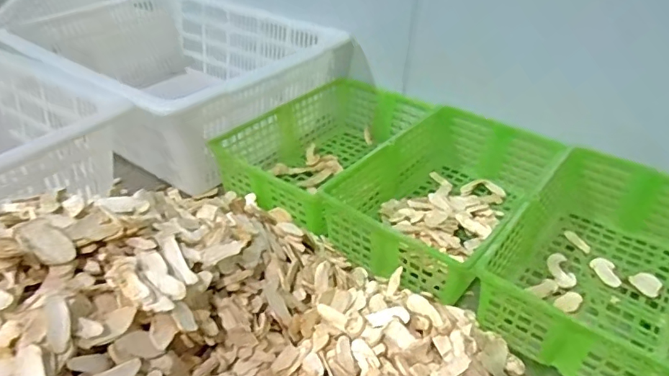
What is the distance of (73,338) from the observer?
1.184ft

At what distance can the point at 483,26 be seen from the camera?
0.873 meters

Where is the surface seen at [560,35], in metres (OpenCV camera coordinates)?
(0.352, -0.237, 0.765)

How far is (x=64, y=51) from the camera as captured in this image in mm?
1036

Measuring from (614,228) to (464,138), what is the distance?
0.266 m

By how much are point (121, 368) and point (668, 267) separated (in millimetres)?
683

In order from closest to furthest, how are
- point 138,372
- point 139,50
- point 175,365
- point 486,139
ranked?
point 138,372, point 175,365, point 486,139, point 139,50

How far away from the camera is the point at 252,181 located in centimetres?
71.9

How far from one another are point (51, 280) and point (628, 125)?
779 mm

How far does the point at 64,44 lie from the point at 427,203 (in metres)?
0.831

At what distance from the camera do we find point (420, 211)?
71.5cm

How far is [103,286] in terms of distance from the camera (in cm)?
40.4

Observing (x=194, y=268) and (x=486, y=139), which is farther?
(x=486, y=139)

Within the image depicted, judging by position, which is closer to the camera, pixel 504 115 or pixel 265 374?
pixel 265 374

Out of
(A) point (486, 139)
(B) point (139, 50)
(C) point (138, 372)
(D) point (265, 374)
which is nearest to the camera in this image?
(C) point (138, 372)

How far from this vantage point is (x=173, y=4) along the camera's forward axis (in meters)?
1.133

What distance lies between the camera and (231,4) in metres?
1.104

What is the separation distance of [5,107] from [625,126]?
1.004 meters

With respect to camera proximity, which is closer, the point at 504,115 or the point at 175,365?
the point at 175,365

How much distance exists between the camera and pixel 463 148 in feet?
2.789

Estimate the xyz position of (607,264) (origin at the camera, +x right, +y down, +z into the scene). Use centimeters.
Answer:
(36.7, 10.3, 66.0)

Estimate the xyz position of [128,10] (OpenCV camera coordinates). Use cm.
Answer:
(-45.9, -39.5, 109.8)

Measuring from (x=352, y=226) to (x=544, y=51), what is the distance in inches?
17.92
